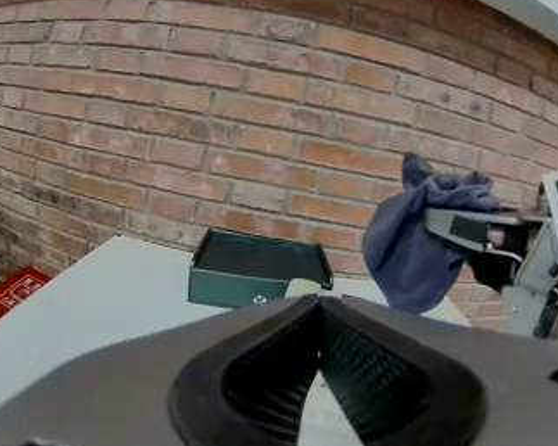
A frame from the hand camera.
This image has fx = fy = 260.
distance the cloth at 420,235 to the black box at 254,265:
12 inches.
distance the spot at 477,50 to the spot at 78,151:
38 inches.
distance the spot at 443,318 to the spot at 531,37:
29 inches.
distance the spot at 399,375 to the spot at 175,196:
23 inches.
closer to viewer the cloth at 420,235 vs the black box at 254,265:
The cloth.
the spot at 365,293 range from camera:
22 inches.
